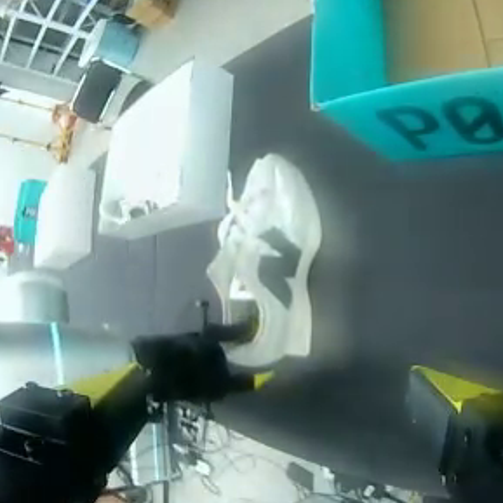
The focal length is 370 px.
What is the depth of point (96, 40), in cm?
304.6
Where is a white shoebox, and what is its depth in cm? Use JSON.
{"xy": [194, 152], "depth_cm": 59.1}
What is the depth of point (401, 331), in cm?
39.4
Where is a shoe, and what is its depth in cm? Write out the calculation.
Position in the image: (270, 230)
Edge pixels: (253, 365), (273, 156)
Size in pixels = √((273 − 253)² + (365 − 156)²) = 210 px
True size ≈ 27.7 cm
Depth = focal length × true size / size in pixels = 370 × 27.7 / 210 = 48.8 cm
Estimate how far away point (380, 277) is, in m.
0.422
